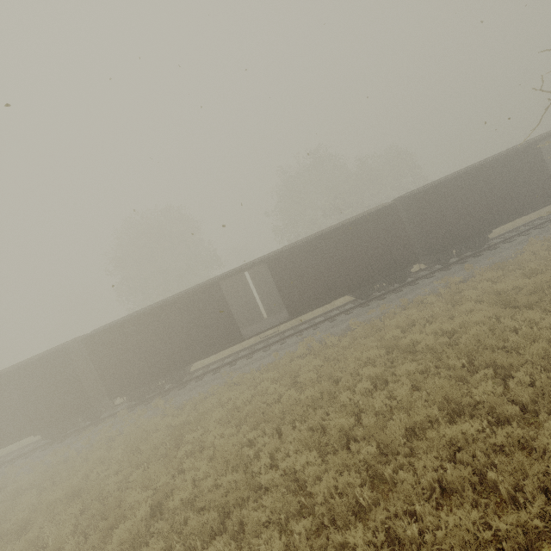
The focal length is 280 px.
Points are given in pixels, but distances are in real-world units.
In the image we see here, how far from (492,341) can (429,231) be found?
9.18 m

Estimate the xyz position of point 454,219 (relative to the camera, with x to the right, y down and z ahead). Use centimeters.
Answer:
(1001, -311, 1543)

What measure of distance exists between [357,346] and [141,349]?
11202mm

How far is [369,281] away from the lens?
50.2 ft

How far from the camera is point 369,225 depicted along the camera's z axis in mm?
15242

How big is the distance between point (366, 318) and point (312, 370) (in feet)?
15.3

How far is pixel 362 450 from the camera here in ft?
19.5

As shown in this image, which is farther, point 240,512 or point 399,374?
point 399,374

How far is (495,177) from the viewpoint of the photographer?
15.5m

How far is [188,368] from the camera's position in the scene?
1645 centimetres

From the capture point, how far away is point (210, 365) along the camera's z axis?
17.4 metres

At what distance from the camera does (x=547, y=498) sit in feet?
13.0

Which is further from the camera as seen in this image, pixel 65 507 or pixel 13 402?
pixel 13 402

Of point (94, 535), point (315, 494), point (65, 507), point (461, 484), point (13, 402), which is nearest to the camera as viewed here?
point (461, 484)

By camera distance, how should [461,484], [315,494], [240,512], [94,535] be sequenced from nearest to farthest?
[461,484], [315,494], [240,512], [94,535]

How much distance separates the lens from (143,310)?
1521cm

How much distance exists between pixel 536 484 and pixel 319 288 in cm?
1145

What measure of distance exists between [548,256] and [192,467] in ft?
55.1

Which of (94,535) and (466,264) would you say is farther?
(466,264)

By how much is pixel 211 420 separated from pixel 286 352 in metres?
4.68

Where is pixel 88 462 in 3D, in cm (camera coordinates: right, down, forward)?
(-746, 746, 1097)

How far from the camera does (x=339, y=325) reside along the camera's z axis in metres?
15.1
